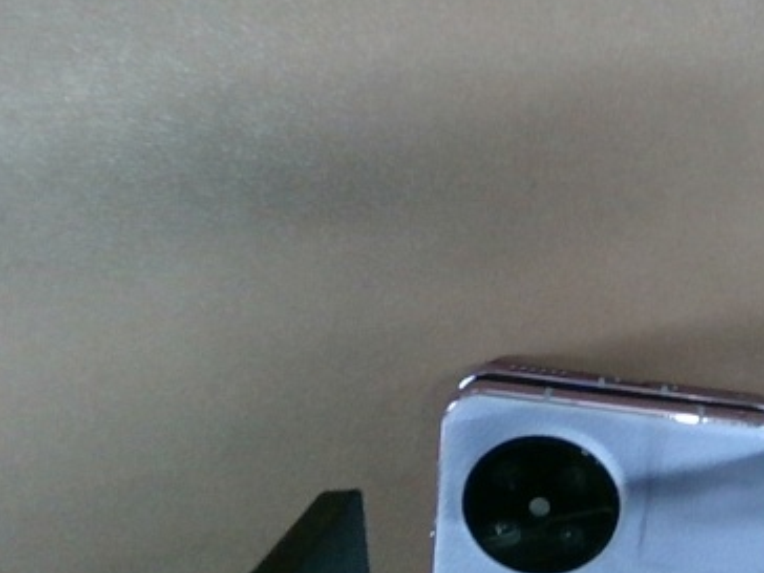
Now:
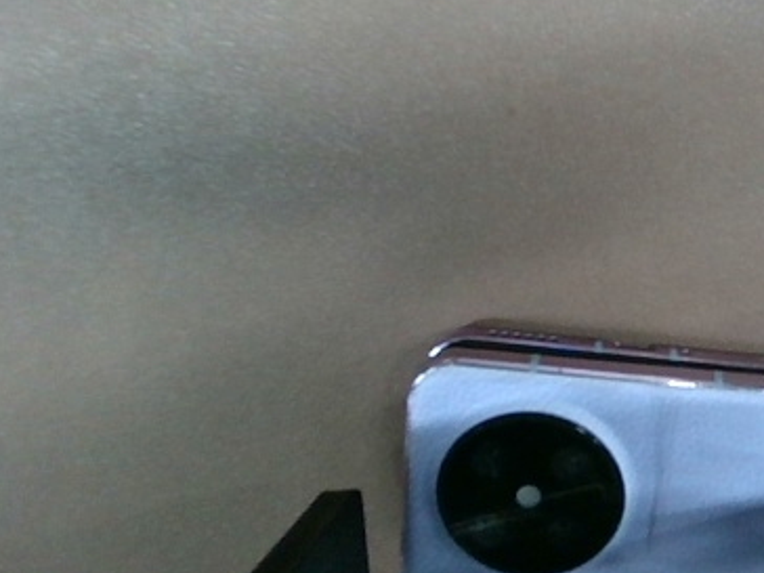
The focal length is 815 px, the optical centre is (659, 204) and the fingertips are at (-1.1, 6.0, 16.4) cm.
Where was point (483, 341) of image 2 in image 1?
[505, 375]
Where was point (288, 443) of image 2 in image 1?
[338, 456]
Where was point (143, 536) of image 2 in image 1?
[212, 532]
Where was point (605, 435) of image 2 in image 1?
[604, 457]
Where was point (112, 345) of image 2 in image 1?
[194, 368]
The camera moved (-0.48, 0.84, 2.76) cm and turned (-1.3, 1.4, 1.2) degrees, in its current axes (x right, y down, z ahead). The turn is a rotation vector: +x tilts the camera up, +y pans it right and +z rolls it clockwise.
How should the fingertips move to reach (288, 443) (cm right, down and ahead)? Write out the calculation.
Same point in image 1: (338, 456)
Lens distortion: small
With the camera's turn undone = (338, 456) rotated by (1.3, -1.4, -1.2) degrees = (322, 445)
Disparity in x = 322 - 288 = 34 px
Pixels from centre = 322 - 659 = -337 px
Depth = (focal length * move right - pixels from centre * move ahead) / disparity = (815 * (-0.48) - (-337) * 2.76) / 34 = (-391.2 - (-930.12)) / 34 = 538.92 / 34 = 15.9 cm
Right of the camera = (x - centre x) * depth / focal length = (288 - 659) * 15.9 / 815 = -7.2 cm
Down from the camera = (y - centre y) * depth / focal length = (443 - 204) * 15.9 / 815 = 4.7 cm
Offset = (right, down, depth) - fingertips = (-7.2, 4.7, 15.9) - (-1.1, 6.0, 16.4) = (-6.1, -1.3, -0.5) cm
Between the fingers? no
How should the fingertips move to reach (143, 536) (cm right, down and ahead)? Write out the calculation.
Same point in image 1: (212, 532)
Lens distortion: small
With the camera's turn undone = (212, 532) rotated by (1.3, -1.4, -1.2) degrees = (197, 525)
Disparity in x = 197 - 143 = 54 px
Pixels from centre = 197 - 659 = -462 px
Depth = (focal length * move right - pixels from centre * move ahead) / disparity = (815 * (-0.48) - (-462) * 2.76) / 54 = (-391.2 - (-1275.12)) / 54 = 883.92 / 54 = 16.4 cm
Right of the camera ≈ -10.5 cm
Down from the camera ≈ 6.8 cm
Offset = (right, down, depth) - fingertips = (-10.5, 6.8, 16.4) - (-1.1, 6.0, 16.4) = (-9.4, 0.8, 0.0) cm
Between the fingers? no
